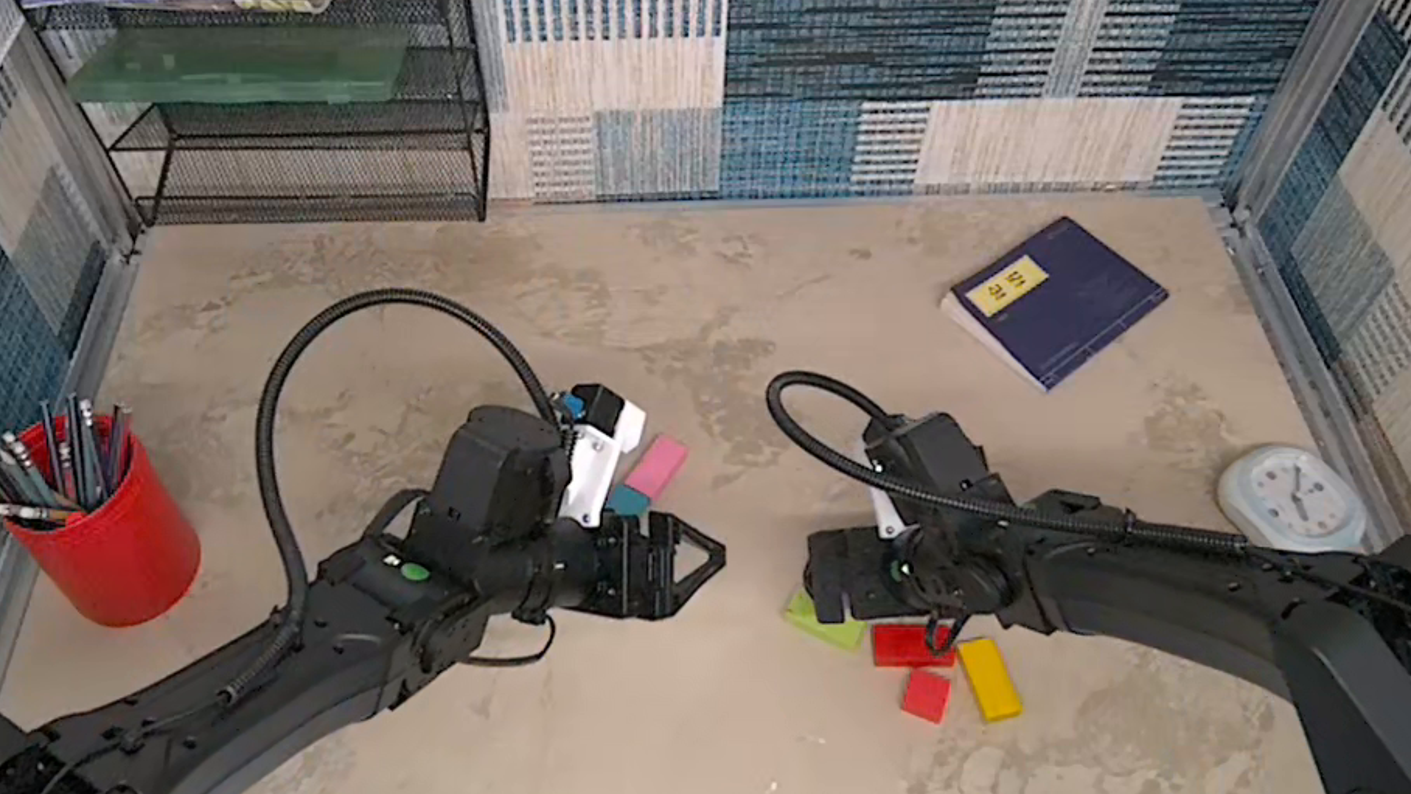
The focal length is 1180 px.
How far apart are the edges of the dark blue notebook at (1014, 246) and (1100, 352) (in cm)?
13.2
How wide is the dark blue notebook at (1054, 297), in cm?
18.0
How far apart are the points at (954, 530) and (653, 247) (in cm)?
54.0
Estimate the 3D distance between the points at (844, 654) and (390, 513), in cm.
40.9
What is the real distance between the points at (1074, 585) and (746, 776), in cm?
33.9
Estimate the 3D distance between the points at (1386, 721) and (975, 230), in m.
0.786
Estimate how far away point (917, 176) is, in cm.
125.9
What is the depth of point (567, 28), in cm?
111.0
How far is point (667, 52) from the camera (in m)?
1.132
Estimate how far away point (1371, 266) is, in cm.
108.0
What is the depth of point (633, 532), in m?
0.742
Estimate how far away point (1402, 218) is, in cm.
103.6
